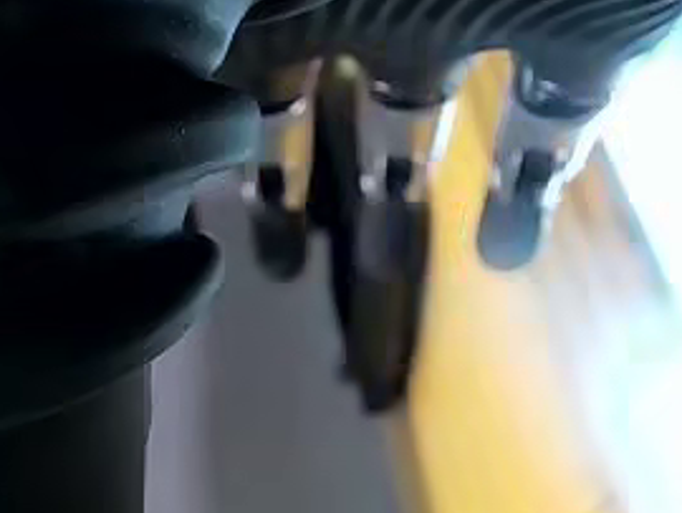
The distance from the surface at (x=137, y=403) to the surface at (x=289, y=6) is 45 mm.
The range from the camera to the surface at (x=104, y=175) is 57 mm.
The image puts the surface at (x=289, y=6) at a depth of 85 mm.
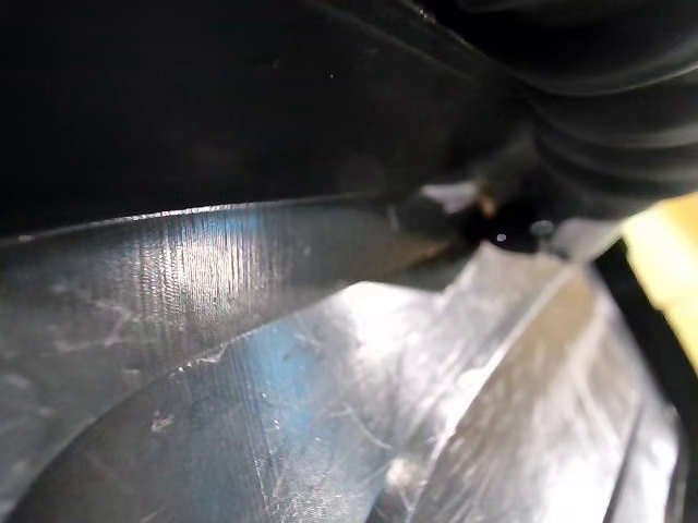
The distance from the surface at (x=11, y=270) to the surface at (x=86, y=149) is 28 mm.
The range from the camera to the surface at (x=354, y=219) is 99 mm.
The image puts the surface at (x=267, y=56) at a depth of 60 mm.
